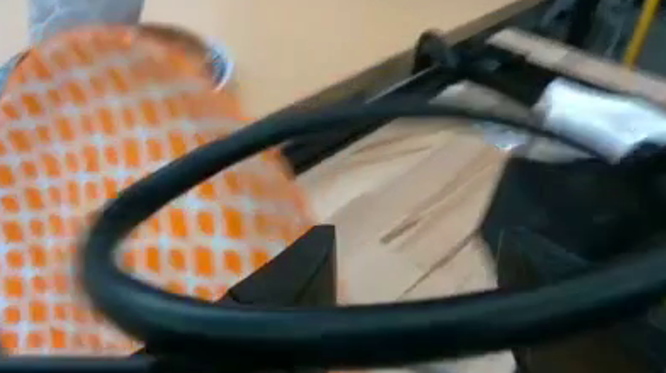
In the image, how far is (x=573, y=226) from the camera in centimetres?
16.1

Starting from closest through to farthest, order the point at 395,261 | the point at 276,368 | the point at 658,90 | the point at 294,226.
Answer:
the point at 276,368 < the point at 294,226 < the point at 395,261 < the point at 658,90

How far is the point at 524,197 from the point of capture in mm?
176

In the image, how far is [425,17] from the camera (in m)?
0.786

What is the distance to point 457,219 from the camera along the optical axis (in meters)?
0.431

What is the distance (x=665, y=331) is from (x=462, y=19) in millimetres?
793

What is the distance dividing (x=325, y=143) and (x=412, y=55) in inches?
10.28

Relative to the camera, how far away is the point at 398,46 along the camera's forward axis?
70.0 centimetres

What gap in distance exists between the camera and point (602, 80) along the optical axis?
2.105ft

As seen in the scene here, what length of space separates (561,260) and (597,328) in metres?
0.022

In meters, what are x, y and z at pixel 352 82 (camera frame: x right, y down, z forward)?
(0.023, -0.120, 0.628)

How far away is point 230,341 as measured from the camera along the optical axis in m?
0.063

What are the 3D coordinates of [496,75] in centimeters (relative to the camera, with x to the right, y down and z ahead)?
(18.1, -12.3, 59.6)

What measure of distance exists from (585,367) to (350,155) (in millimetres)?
430

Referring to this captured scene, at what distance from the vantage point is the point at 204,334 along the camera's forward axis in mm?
64

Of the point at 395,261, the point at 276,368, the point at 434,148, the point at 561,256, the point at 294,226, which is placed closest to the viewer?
the point at 276,368

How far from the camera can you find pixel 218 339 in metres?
0.063

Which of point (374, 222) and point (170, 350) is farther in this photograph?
point (374, 222)

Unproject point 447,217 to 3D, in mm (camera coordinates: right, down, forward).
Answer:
(90, 24, 432)

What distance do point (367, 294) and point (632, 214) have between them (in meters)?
0.219

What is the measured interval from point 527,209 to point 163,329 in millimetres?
135

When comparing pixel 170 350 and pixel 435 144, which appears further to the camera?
pixel 435 144
